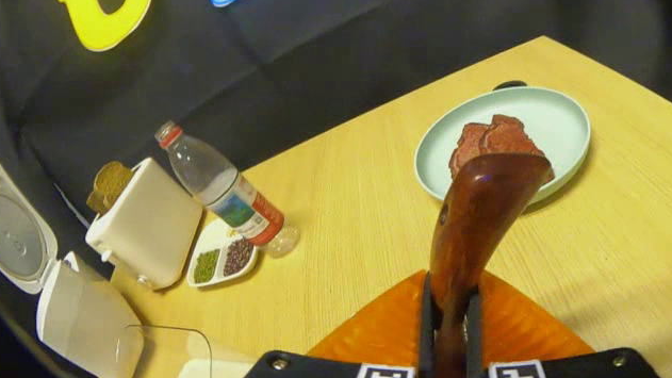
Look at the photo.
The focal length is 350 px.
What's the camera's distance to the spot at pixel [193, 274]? Around 20 inches.
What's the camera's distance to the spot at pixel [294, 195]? Around 22 inches.
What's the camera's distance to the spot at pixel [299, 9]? Around 24 inches.
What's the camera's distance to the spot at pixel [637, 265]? Around 7 inches.
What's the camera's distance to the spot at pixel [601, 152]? Around 10 inches.
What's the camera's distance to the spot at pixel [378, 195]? Around 17 inches.
